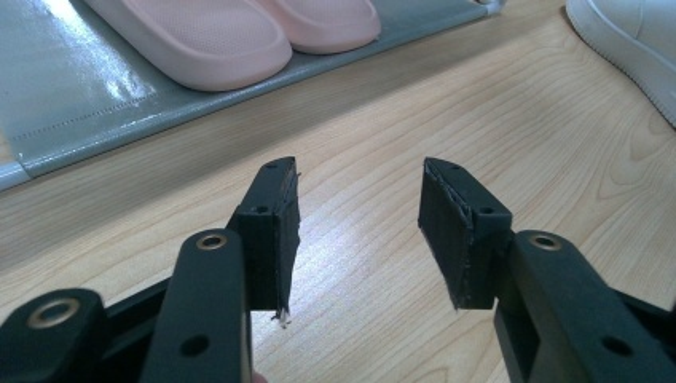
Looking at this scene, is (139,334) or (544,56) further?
(544,56)

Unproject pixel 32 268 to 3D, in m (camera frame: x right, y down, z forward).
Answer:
(-0.135, 0.034, 0.152)

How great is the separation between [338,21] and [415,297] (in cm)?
20.1

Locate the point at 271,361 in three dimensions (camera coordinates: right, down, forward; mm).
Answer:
(-29, 74, 150)

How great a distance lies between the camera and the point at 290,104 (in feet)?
0.793

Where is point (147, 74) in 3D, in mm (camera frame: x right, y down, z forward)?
(-126, -78, 227)

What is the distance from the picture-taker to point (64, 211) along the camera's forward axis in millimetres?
169

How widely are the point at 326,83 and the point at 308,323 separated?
17.5 cm

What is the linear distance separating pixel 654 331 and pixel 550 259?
0.064ft

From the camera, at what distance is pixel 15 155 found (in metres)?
0.177

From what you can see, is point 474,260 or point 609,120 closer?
point 474,260

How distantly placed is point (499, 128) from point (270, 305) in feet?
0.815

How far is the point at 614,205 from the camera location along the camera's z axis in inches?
9.74

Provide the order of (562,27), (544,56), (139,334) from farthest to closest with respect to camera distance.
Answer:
(562,27), (544,56), (139,334)

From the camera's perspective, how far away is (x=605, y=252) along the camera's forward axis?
0.724 feet

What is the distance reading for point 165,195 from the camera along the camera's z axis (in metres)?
0.184

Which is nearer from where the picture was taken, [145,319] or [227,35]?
[145,319]

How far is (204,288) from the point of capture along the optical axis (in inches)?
2.44

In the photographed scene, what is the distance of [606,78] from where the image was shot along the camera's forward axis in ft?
1.157

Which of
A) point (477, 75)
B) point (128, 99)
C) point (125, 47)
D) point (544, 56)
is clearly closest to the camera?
point (128, 99)

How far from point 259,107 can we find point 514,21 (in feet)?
1.067

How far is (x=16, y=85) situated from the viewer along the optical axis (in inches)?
8.03
